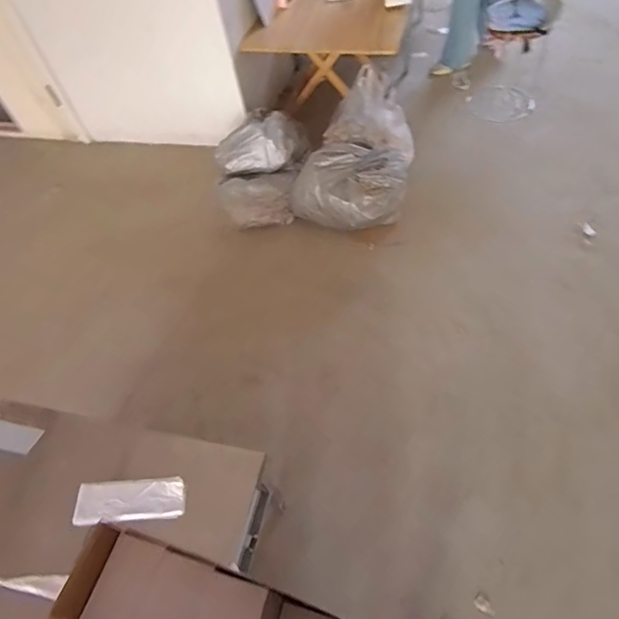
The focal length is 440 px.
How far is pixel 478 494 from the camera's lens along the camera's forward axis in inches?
61.22

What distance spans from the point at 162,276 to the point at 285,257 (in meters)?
0.736

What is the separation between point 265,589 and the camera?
605 millimetres

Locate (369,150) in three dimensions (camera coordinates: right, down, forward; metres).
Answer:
(0.277, -0.736, 2.054)

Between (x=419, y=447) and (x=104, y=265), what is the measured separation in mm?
1848

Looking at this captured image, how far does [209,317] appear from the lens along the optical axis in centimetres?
241.5

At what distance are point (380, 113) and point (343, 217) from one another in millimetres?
597

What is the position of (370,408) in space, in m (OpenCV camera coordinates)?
(0.237, 0.382, 1.717)

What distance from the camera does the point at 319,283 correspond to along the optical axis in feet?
6.820

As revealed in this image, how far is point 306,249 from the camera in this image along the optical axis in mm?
2157

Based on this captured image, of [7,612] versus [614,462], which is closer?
[7,612]

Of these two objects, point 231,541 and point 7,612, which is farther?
point 7,612

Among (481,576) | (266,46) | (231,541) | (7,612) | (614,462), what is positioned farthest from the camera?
(266,46)

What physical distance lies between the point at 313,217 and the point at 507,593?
64.59 inches

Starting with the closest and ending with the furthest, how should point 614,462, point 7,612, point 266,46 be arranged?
point 7,612 → point 614,462 → point 266,46

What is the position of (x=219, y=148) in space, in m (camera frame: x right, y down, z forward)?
(-0.486, -0.867, 2.398)

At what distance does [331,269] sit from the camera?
2050 mm

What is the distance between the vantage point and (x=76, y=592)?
633mm

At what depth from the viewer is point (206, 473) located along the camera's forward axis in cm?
109.0

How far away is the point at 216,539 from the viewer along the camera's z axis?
981mm

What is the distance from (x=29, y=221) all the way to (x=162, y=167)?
75.2cm

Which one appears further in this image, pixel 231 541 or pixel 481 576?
pixel 481 576

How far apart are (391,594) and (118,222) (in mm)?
2134
